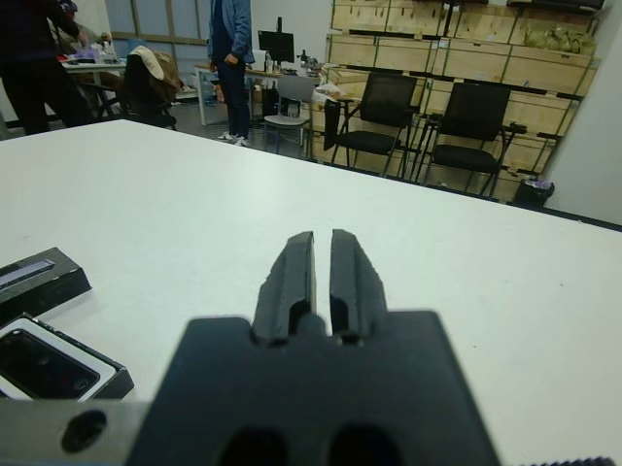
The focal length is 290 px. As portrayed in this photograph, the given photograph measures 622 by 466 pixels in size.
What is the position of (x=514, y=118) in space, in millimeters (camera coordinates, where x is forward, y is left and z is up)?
(2146, -1452, 978)

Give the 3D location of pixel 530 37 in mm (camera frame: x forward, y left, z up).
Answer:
(1953, -1456, 1476)

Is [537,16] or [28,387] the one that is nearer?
[28,387]

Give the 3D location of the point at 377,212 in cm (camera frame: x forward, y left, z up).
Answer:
(46.1, -9.1, 6.0)

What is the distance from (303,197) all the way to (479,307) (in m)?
0.31

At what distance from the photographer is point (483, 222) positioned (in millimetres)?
462

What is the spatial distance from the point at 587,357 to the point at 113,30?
520.1 centimetres

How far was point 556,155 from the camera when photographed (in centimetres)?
211.1

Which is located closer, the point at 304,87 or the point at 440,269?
the point at 440,269

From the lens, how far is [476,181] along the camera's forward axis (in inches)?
93.24

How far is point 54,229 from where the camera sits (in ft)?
1.13

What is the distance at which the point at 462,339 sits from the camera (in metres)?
0.26

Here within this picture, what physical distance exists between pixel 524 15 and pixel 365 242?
8.524ft

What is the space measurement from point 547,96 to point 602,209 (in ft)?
2.98

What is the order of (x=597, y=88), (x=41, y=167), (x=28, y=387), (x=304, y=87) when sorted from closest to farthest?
(x=28, y=387)
(x=41, y=167)
(x=597, y=88)
(x=304, y=87)

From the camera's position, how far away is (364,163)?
8.580 feet

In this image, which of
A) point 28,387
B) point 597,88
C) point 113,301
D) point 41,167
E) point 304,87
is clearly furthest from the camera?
point 304,87

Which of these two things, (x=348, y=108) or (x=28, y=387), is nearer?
(x=28, y=387)

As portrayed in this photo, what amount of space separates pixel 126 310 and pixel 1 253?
0.18 meters

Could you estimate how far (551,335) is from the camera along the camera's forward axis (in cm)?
27.0

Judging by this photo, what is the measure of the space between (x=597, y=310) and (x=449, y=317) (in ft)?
0.58

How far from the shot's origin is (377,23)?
7.550 ft

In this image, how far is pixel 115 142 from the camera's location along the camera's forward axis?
0.65 metres
